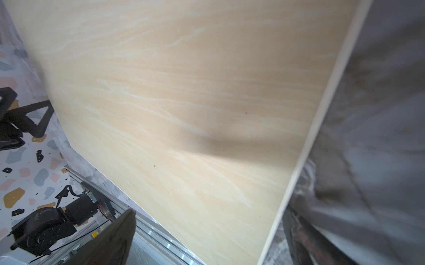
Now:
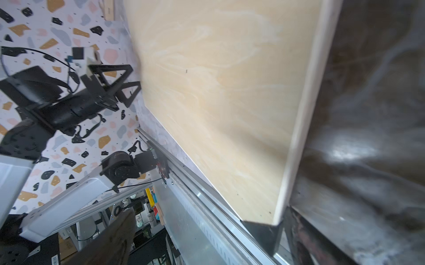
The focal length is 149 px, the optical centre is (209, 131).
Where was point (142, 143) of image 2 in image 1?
[74, 187]
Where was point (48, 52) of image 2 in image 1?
out of view
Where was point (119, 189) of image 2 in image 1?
[52, 248]
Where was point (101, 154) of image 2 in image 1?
[13, 214]
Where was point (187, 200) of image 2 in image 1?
[140, 239]
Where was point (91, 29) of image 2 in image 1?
out of view
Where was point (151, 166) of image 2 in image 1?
[91, 212]
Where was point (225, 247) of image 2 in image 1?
out of view
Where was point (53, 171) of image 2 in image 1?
out of view
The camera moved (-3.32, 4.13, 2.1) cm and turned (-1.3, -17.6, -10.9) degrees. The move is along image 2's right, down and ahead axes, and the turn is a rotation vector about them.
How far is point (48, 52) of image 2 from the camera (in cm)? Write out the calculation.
Same point in image 1: out of view, so can't triangulate
Estimated depth ≈ 54.1 cm
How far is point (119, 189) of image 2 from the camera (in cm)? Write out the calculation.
Same point in image 1: (52, 248)
Lens distortion: small, but non-square pixels can throw off triangulation
Estimated depth ≈ 76.3 cm
